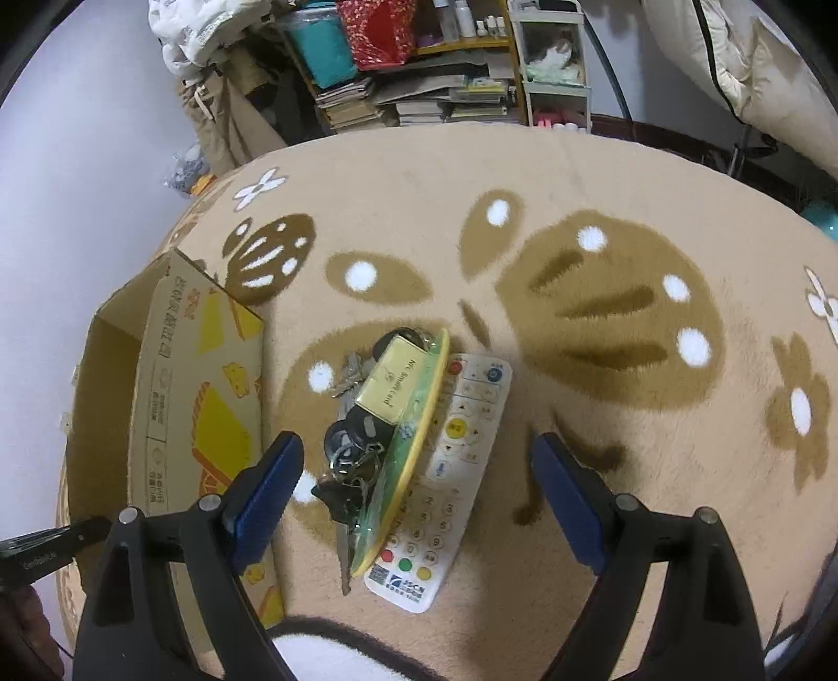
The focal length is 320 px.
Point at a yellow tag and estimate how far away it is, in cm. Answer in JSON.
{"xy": [385, 393], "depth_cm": 19.2}
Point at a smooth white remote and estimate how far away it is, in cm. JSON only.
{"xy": [411, 566], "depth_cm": 13.7}
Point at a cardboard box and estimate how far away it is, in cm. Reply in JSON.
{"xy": [167, 410], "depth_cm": 13.0}
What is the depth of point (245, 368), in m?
0.210
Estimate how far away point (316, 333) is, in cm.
23.1
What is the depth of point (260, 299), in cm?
26.1
